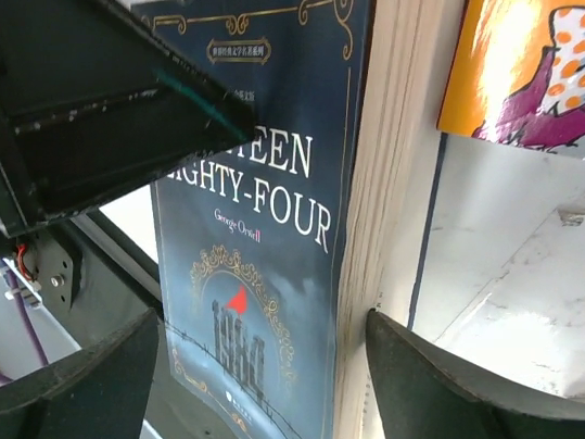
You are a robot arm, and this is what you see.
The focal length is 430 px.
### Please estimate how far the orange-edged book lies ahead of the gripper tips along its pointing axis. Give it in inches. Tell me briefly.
About 1.3 inches.

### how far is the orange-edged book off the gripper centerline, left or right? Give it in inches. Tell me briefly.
Roughly 3.0 inches to the right for the orange-edged book.

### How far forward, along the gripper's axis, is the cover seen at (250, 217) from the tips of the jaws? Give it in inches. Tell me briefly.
Something like 1.7 inches.

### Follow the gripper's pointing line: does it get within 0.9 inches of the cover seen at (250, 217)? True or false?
true

